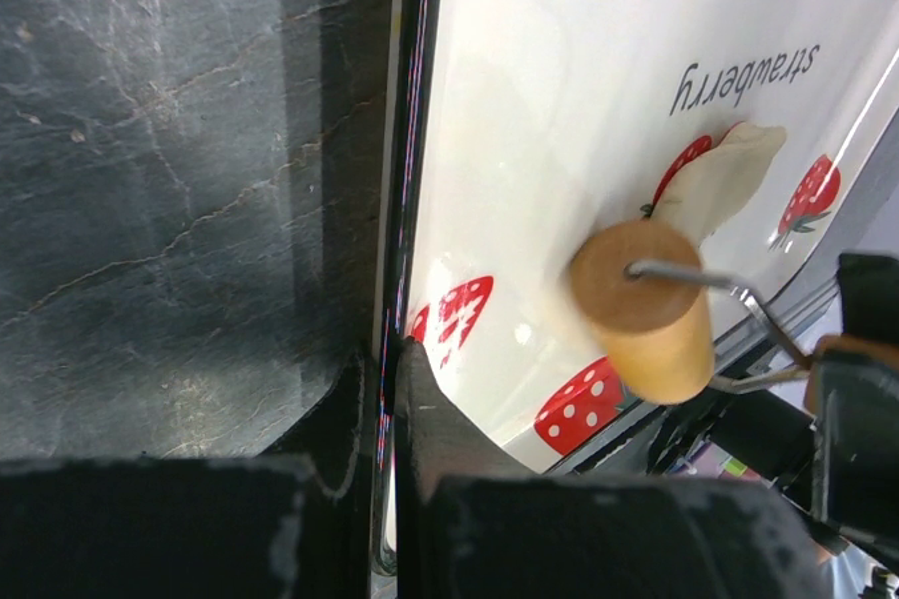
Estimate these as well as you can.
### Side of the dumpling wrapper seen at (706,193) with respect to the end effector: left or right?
right

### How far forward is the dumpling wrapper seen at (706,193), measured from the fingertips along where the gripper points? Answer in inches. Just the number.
3.2

